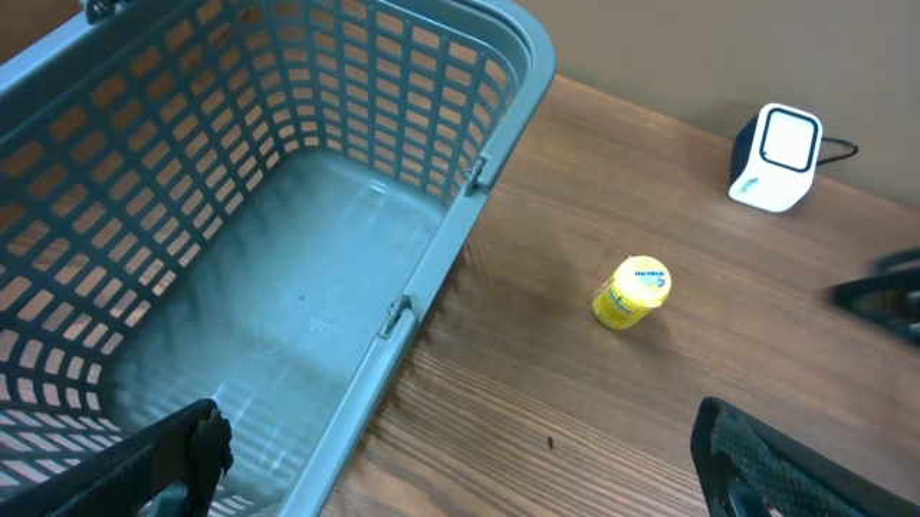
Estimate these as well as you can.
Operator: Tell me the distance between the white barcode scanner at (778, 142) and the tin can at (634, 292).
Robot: 13.8 inches.
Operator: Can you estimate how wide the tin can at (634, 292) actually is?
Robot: 2.0 inches.
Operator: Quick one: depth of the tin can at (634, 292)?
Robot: 18.8 inches.
